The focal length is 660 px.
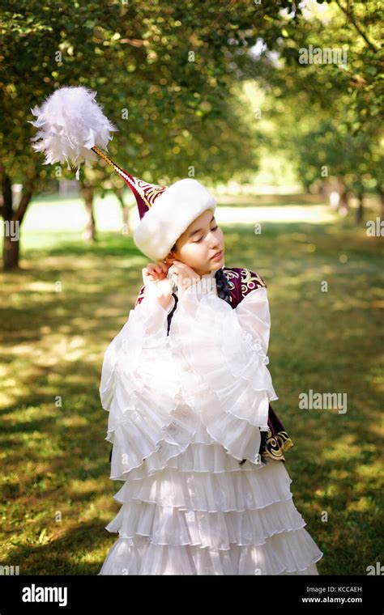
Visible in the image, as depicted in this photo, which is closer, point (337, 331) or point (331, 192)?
point (337, 331)

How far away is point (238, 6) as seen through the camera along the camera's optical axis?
514cm

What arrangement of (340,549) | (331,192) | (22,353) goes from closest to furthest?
(340,549)
(22,353)
(331,192)

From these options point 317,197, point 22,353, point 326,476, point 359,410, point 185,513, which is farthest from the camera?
point 317,197

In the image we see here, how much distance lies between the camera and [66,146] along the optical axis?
3.02 meters

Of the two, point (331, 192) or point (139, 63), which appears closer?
point (139, 63)

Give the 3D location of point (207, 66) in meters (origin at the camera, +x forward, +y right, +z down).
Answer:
(5.39, 0.13, -1.98)

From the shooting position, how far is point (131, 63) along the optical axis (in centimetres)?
696

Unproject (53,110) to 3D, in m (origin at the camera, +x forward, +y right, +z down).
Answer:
(3.01, -0.63, -0.91)

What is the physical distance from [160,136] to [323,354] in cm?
359

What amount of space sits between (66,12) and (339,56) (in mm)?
2646

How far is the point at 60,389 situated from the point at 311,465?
10.2ft

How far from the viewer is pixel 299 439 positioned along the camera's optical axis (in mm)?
5953

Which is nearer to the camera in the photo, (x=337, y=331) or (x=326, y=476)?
(x=326, y=476)

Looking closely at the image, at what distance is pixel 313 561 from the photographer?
10.5ft

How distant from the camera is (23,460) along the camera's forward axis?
17.7 ft

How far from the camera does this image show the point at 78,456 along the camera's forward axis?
18.1 feet

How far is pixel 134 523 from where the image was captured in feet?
9.96

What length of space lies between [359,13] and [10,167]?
3497 millimetres

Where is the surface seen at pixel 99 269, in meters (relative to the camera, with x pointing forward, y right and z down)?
(15.34, -2.17, -0.90)

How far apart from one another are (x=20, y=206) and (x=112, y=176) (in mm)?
3505

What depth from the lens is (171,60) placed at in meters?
5.94

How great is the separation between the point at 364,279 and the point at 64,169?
1033 centimetres
